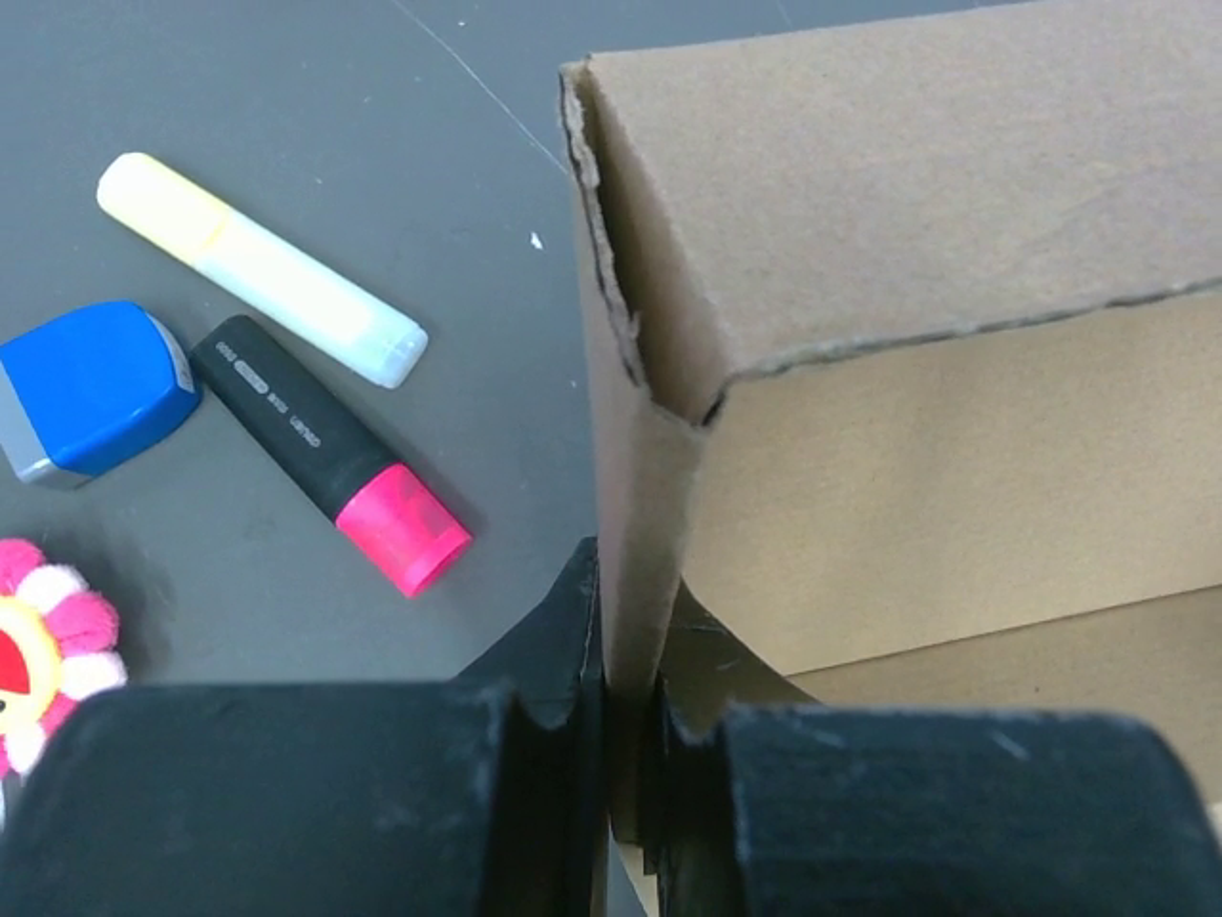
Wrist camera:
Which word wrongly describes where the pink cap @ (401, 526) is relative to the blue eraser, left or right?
left

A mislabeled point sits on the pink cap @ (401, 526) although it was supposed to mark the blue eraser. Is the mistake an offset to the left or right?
right

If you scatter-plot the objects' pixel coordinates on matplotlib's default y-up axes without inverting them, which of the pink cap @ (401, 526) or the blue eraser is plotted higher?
the pink cap

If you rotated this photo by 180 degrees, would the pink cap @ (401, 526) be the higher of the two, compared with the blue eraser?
yes

